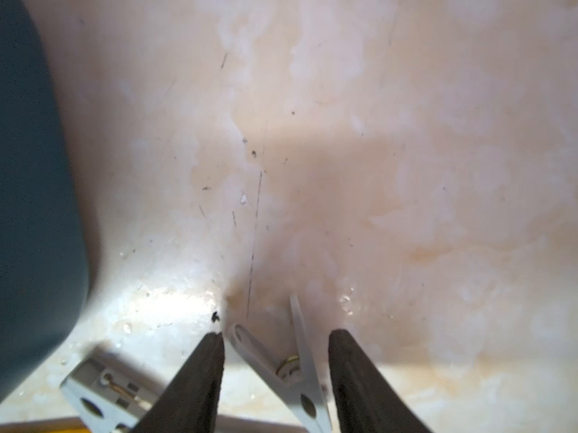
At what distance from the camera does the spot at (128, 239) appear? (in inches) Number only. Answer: 3.7
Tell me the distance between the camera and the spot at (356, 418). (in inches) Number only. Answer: 3.0
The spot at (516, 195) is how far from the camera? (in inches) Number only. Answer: 4.1
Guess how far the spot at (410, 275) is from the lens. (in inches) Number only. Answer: 4.1
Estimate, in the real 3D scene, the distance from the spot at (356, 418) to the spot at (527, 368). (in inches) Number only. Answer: 3.7
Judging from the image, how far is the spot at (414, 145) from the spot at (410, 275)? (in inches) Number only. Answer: 1.9
